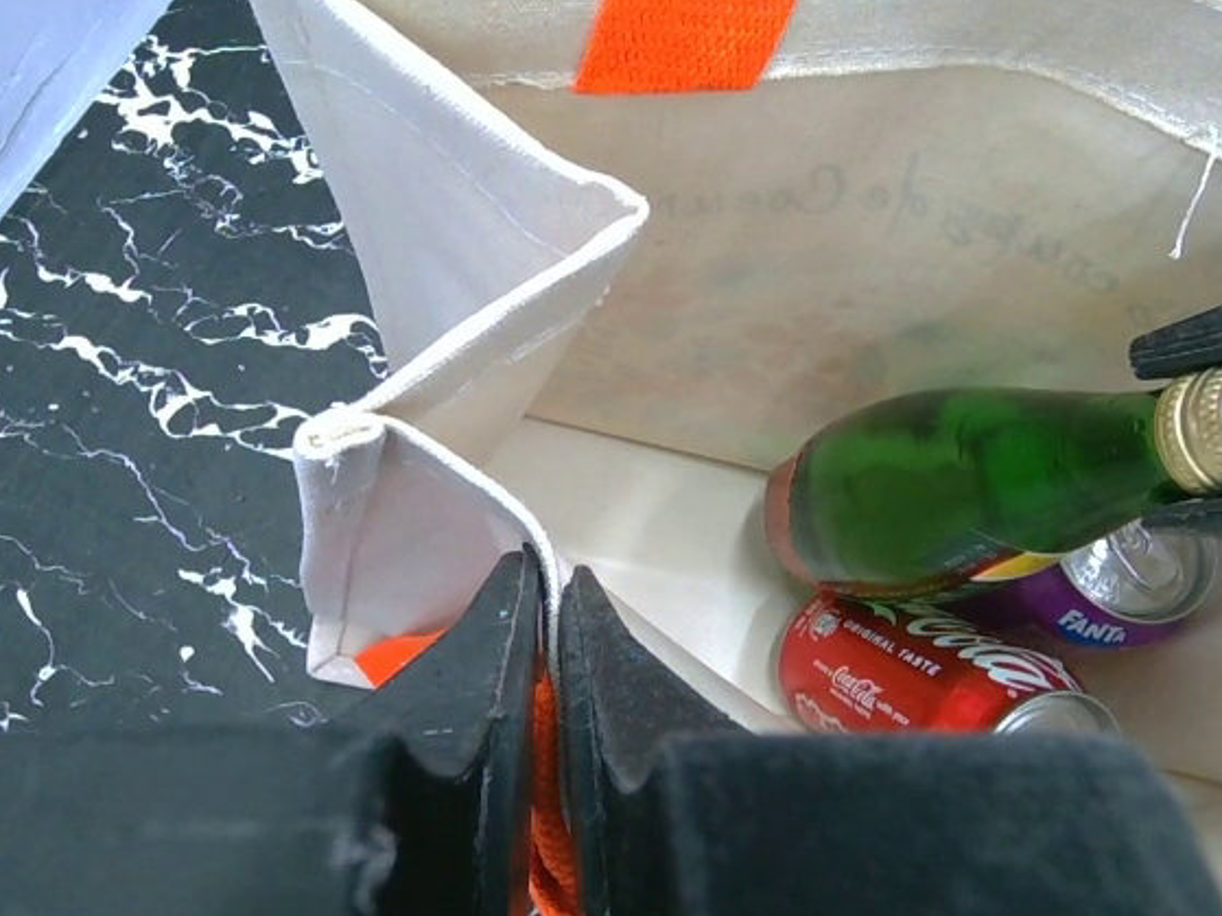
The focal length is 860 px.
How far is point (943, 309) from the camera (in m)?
0.262
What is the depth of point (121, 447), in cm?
38.5
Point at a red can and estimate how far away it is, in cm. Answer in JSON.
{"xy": [862, 665], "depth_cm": 29.9}
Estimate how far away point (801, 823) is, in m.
0.031
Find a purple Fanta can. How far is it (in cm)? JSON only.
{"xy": [1124, 591], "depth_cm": 26.5}
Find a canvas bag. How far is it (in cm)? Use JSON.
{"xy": [667, 235], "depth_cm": 24.3}
